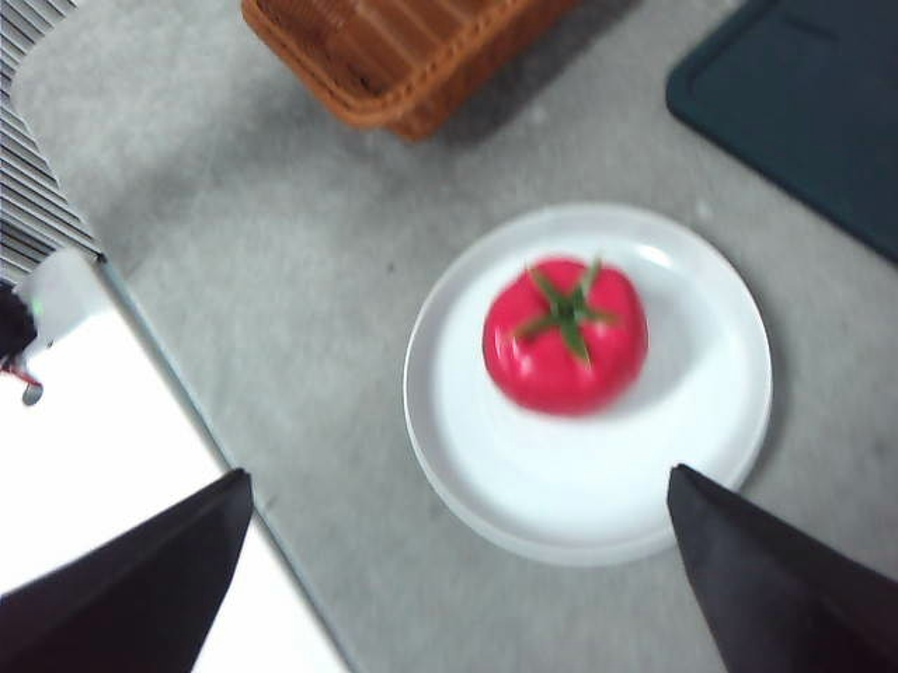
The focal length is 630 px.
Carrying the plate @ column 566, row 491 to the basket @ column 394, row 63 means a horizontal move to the left in the frame.
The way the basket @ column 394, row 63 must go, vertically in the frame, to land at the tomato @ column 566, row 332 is down.
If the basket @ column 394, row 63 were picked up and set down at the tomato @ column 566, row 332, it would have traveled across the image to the right.
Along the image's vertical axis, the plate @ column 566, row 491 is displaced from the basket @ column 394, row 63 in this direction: down.
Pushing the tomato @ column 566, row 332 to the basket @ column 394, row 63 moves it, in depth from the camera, farther
